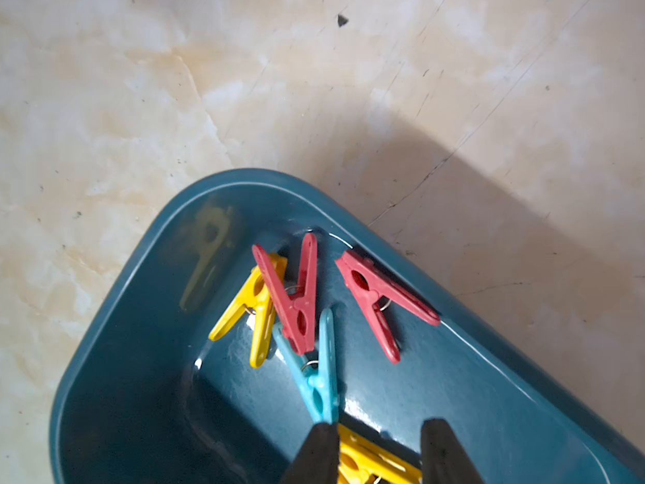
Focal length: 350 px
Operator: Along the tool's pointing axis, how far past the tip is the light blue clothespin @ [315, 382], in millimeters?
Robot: I'd say 67 mm.
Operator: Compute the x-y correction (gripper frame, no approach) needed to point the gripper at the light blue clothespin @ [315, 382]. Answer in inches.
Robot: Move 1.2 in left and 1.8 in down.
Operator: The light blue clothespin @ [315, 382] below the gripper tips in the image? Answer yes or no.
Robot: No.
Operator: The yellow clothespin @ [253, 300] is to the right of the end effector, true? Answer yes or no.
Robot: No
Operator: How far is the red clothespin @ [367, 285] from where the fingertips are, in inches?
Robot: roughly 3.2 in
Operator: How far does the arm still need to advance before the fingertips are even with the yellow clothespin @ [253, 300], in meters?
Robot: Estimated 0.087 m.
